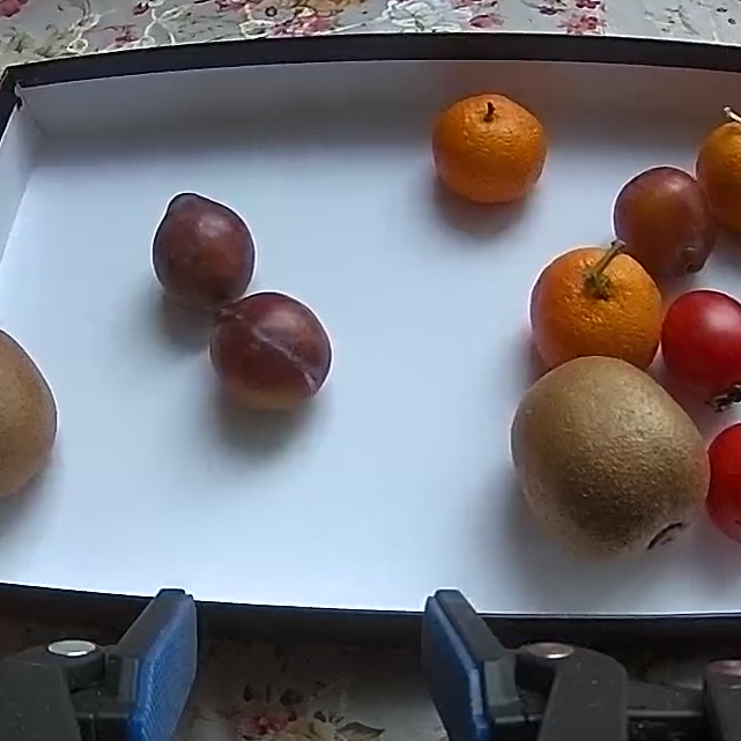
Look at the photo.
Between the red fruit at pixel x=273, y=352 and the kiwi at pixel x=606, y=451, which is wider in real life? kiwi
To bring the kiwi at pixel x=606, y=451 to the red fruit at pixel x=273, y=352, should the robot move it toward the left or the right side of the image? left
